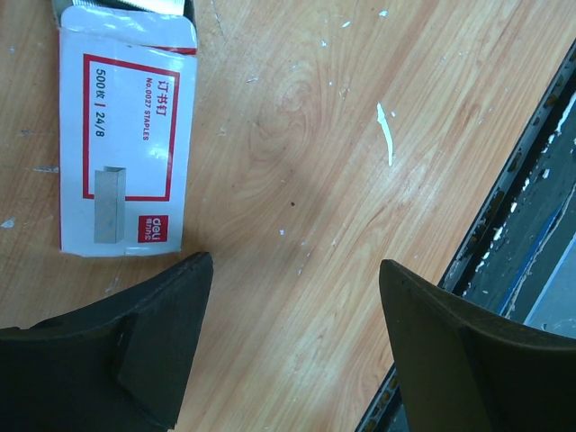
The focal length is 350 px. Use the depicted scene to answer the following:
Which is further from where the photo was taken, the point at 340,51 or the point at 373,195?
the point at 373,195

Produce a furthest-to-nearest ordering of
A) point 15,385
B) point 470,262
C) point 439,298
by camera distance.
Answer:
point 470,262 → point 439,298 → point 15,385

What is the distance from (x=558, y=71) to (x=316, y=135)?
0.204 metres

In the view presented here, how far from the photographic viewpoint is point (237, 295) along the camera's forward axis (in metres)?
0.166

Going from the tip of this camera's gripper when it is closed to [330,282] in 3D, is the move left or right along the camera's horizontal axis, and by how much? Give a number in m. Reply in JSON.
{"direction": "right", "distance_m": 0.021}

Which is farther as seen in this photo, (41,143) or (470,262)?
(470,262)

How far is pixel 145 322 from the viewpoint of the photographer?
3.45 inches

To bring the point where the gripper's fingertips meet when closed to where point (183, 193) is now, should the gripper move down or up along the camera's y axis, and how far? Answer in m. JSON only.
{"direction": "up", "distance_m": 0.027}

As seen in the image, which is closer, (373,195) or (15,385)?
(15,385)

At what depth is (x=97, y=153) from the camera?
0.108 metres

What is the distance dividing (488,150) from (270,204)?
0.515ft

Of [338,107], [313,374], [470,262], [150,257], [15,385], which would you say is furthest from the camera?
[470,262]

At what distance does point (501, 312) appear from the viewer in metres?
0.305

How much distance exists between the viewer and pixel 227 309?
0.166 metres

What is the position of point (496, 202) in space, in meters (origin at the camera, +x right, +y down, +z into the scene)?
(0.152, -0.013, 0.261)

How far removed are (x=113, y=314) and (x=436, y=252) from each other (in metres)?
0.204

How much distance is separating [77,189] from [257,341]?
0.372ft

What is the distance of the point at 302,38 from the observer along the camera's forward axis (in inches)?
5.60

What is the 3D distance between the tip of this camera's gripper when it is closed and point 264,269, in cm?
2.5

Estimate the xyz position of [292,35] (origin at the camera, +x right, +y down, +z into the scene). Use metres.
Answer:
(-0.001, -0.073, 0.140)

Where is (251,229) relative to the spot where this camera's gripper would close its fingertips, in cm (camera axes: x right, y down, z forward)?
(-1.8, -1.4, 0.9)

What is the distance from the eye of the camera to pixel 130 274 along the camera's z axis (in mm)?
138

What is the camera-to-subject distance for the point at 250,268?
0.165 meters

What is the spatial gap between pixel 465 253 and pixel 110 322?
0.255 meters

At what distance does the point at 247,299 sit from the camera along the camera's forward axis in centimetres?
17.0

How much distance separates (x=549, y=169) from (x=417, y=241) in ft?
0.481

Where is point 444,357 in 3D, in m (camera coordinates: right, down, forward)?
(0.035, 0.032, 0.081)
